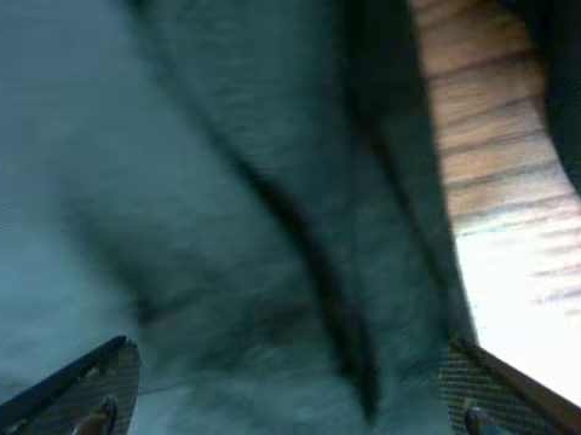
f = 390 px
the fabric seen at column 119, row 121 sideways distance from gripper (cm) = left by 4.1
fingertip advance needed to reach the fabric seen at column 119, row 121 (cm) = 2.3
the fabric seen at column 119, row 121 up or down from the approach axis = up
